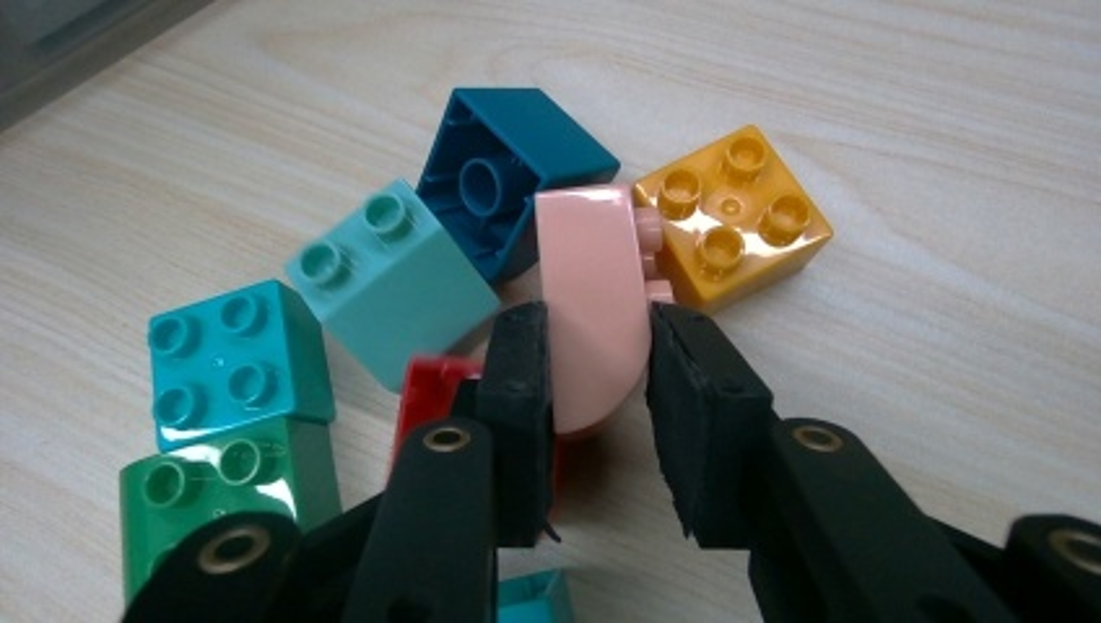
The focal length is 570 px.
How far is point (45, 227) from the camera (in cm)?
16.2
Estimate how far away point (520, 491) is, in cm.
7.3
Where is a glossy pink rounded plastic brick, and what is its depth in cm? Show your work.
Location: (590, 305)
Edges: (596, 184), (618, 407)
Size in the image = √((618 - 596)² + (407 - 184)²) = 224 px
Real size ≈ 3.7 cm
Distance from the camera = focal length · real size / size in the image = 570 · 3.7 / 224 = 9.4 cm
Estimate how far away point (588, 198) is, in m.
0.094
